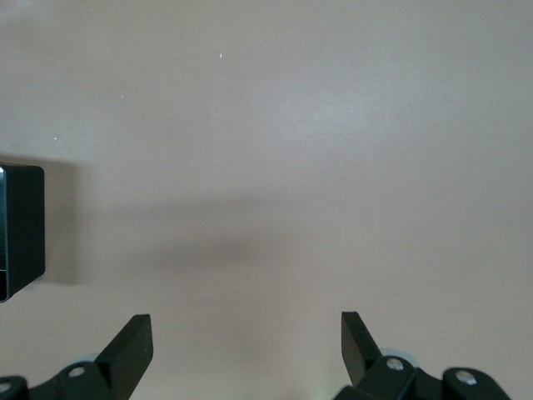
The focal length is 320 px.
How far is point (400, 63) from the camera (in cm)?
57.7
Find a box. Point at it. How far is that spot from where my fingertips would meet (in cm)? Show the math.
Where the fingertips would meet: pixel (247, 318), depth ≈ 16.4 cm
Box: pixel (21, 230), depth ≈ 56.6 cm
Ahead = object depth - fingertip depth = 56.6 - 16.4 = 40.2 cm
Right of the fingertips ≈ -42.8 cm
Down from the fingertips ≈ -0.8 cm
Distance = √(ahead² + right² + down²) = √(40.2² + (-42.8)² + (-0.8)²) = 58.7 cm
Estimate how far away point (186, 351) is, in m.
0.674
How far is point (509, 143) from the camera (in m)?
0.591
